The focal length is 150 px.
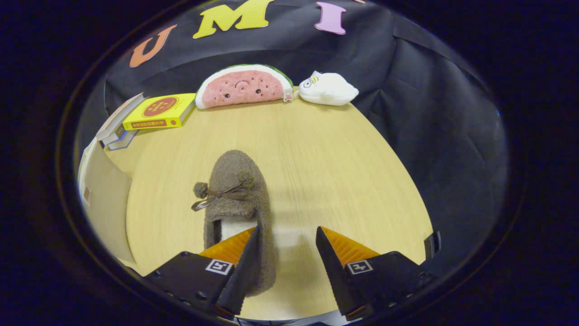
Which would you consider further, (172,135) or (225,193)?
(172,135)

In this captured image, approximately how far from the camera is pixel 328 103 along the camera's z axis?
41.7cm

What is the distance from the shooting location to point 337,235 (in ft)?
0.38

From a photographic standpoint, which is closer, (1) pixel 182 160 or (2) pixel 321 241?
(2) pixel 321 241

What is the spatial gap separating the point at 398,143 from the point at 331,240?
79.2cm

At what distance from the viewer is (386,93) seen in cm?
61.4

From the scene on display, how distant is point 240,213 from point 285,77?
449 mm

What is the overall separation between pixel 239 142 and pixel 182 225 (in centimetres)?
22.2

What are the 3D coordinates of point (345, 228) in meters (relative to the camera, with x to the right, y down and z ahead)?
(0.079, 0.110, 0.193)

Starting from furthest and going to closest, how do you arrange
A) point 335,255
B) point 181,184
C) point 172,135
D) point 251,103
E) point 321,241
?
point 251,103 → point 172,135 → point 181,184 → point 321,241 → point 335,255

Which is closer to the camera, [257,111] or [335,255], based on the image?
[335,255]

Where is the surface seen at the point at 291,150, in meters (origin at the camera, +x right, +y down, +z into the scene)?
(-0.005, -0.037, 0.298)

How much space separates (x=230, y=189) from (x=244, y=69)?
38.2 centimetres

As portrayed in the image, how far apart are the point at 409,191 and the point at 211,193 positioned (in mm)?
394

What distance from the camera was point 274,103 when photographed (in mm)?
425

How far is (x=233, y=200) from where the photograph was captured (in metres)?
0.15

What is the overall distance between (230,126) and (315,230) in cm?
32.6

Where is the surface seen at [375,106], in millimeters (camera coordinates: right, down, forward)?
(507, -421, 732)

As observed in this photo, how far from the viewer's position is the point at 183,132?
0.30m

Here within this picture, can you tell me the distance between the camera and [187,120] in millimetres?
332

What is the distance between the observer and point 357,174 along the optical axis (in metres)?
0.28

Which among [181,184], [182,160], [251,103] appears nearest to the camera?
[181,184]

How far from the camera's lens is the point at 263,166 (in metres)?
0.26
